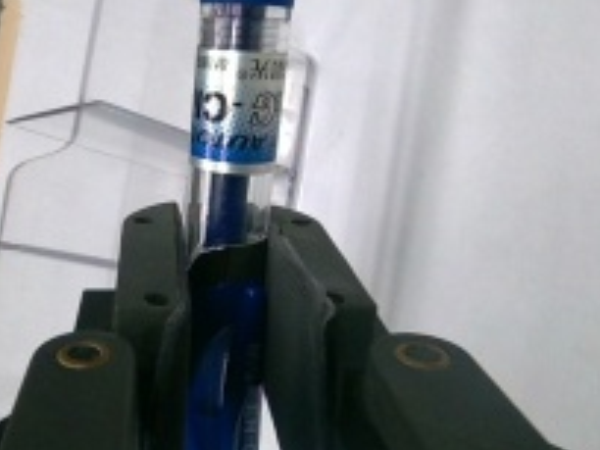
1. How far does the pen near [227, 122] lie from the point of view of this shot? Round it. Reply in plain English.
The camera is separated from the pen near [227, 122] by 10 centimetres.
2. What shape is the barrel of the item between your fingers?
A long, thin cylinder
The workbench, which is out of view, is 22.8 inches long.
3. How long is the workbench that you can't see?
22.8 inches
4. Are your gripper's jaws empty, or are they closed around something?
They are closed around a pen.
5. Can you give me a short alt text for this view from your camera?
Dark gripper holding a blue pen against a white background
